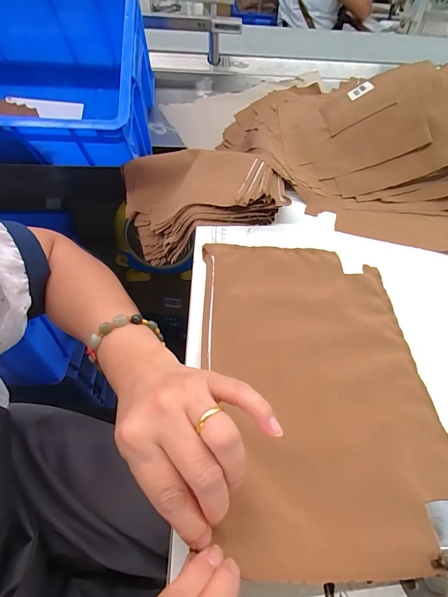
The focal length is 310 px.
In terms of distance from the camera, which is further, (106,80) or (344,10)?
(344,10)

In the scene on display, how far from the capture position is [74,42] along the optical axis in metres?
0.72

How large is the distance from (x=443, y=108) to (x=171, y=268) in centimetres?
68.7

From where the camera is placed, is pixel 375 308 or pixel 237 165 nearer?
pixel 375 308

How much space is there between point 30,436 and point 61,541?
115 mm

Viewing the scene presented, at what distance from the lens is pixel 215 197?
482 mm

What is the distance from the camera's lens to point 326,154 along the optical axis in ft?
1.83

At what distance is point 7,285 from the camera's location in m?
0.28

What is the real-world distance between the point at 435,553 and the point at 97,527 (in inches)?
12.32

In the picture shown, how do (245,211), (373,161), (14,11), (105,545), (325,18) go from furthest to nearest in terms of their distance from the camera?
(325,18) > (14,11) > (373,161) > (245,211) > (105,545)

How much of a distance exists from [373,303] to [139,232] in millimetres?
425

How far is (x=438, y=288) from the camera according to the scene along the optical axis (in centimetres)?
44.8

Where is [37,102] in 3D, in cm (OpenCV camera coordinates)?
(-40.3, -42.5, 72.6)

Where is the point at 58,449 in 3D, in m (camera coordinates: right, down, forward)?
(-0.187, 0.172, 0.353)

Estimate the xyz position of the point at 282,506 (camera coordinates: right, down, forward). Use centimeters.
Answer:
(4.3, 15.3, 21.7)

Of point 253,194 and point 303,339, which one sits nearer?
point 303,339

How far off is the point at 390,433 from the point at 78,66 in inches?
36.42

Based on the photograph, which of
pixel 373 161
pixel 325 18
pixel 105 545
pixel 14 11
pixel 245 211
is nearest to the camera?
pixel 105 545

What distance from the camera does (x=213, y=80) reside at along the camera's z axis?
2.563 ft

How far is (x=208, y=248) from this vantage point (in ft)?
1.40

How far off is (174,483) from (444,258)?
1.530 feet

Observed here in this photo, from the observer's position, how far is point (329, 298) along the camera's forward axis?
380 mm

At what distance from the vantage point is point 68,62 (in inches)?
29.21
